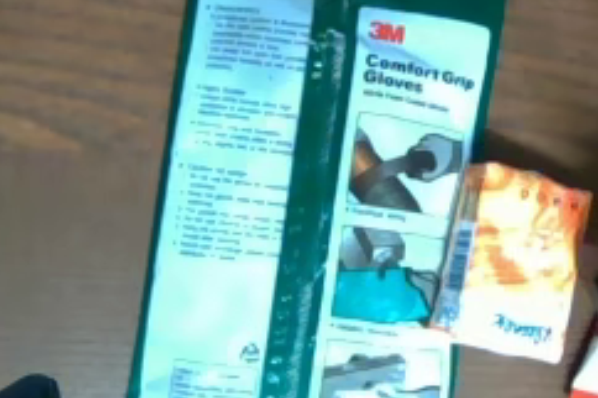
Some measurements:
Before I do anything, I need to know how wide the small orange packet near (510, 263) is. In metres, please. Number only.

0.055

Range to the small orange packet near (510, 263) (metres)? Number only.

0.329

